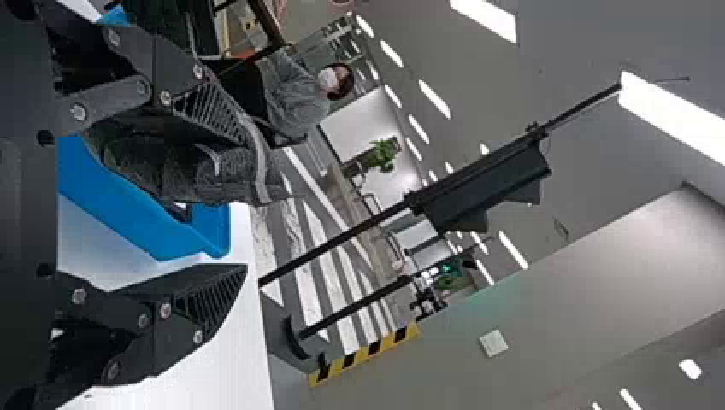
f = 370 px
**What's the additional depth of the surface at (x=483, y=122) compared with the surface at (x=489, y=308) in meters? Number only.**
2.96

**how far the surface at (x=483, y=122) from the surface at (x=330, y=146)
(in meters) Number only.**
5.26

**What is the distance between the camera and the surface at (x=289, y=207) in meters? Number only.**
4.26

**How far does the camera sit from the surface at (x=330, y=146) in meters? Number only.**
9.80

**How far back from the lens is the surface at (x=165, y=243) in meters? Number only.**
0.40

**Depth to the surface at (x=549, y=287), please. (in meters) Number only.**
2.22

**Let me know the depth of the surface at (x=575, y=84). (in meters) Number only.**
2.92

